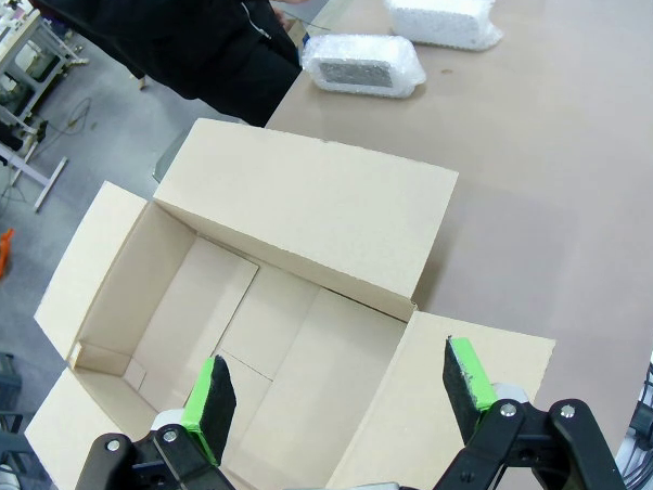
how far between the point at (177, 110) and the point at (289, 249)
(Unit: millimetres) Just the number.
2215
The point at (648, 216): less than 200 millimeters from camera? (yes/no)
no
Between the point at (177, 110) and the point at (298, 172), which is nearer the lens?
point at (298, 172)
